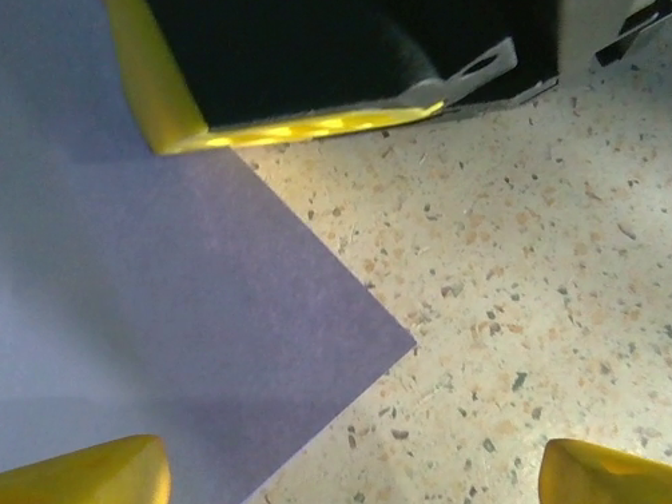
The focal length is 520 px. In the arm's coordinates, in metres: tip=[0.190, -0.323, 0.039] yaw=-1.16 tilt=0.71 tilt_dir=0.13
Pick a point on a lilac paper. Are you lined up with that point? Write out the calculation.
Lilac paper: pixel (114, 290)
Spot straight below the gripper: (324, 449)
Offset right in the image ≈ -0.048 m
Offset up in the image ≈ 0.035 m
Image right, in the arm's axes = (cos(yaw), sin(yaw)) = (cos(-1.16), sin(-1.16)) = (0.399, -0.917)
Image up, in the arm's axes = (-sin(yaw), cos(yaw)) = (0.917, 0.399)
Move = offset right * image right + offset up * image up = -0.048 * (0.399, -0.917) + 0.035 * (0.917, 0.399) = (0.013, 0.058) m
New position = tip + move = (0.190, -0.323) + (0.013, 0.058) = (0.203, -0.265) m
Distance to move = sqrt(0.013^2 + 0.058^2) = 0.059 m
Lined up (within 0.02 m)? 0.059 >= 0.02, so no
